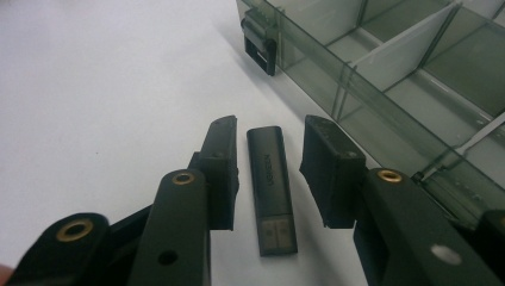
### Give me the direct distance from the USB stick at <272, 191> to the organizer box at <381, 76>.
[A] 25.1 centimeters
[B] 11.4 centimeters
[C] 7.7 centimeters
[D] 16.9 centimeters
C

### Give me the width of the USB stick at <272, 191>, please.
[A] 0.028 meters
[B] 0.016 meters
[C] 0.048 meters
B

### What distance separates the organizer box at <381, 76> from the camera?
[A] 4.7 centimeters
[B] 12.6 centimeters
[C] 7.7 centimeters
B

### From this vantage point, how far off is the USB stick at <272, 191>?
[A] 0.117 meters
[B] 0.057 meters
A

